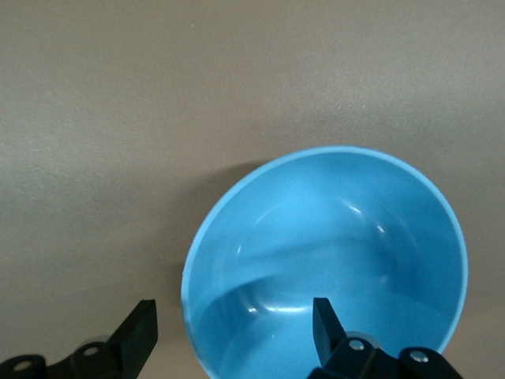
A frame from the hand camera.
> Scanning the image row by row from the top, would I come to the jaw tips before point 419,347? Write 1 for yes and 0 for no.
1
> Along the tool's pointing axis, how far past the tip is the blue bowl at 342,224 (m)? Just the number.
0.018
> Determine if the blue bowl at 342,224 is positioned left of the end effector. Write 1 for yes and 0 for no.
0
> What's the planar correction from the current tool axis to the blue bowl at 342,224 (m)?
right by 0.061 / up by 0.042
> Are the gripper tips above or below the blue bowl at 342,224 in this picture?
below
